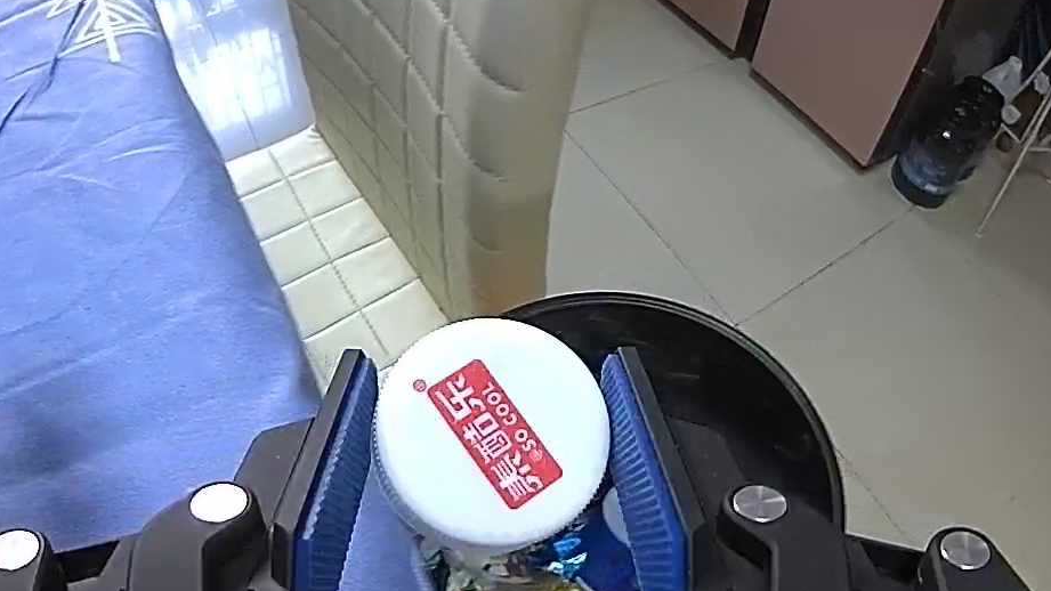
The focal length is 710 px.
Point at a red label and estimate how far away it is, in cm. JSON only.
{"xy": [479, 412], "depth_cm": 11.0}
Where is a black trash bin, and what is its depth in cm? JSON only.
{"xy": [714, 377], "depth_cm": 36.3}
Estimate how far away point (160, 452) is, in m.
0.228
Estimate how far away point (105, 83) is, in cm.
37.0
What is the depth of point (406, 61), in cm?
47.6
